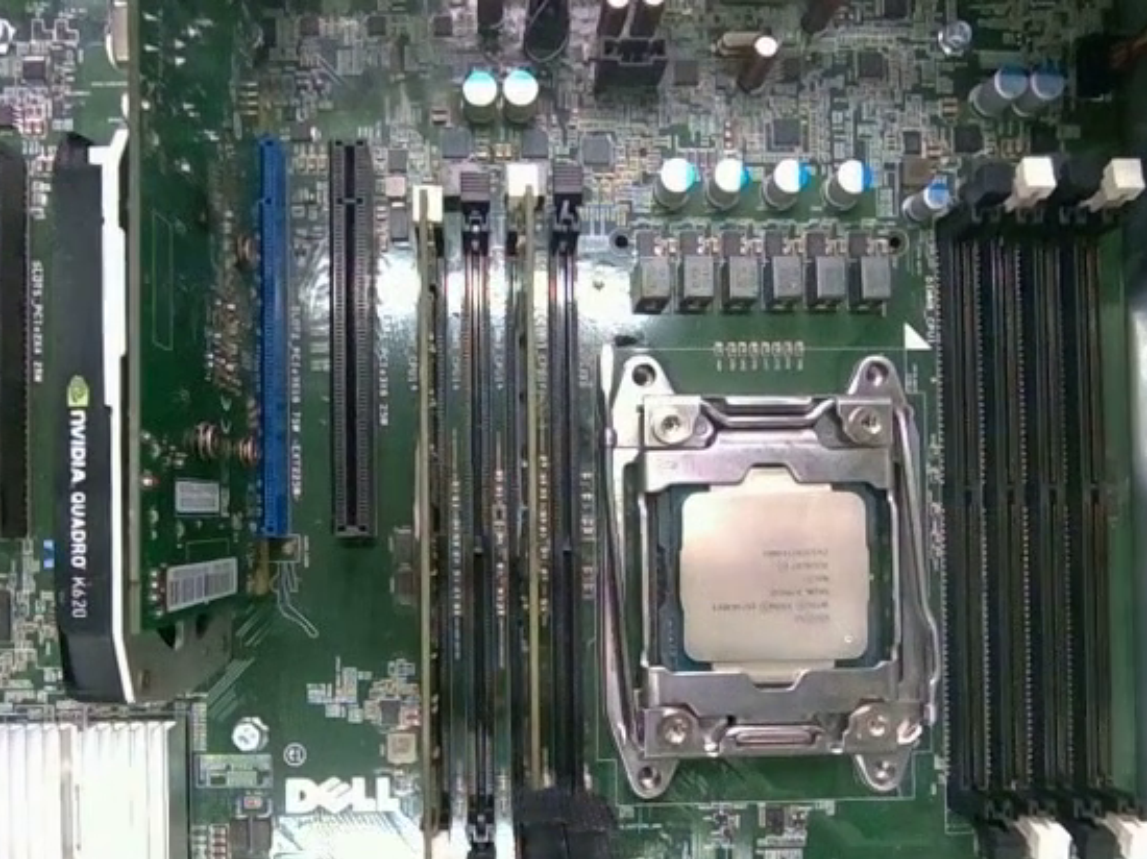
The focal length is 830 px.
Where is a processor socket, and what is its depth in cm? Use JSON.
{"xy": [772, 566], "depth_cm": 18.8}
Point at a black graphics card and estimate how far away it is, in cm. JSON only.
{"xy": [90, 397], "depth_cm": 12.3}
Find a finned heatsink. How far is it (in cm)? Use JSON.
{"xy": [69, 816], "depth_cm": 18.1}
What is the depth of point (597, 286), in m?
0.20
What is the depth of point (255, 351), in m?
0.18
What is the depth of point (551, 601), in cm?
19.2
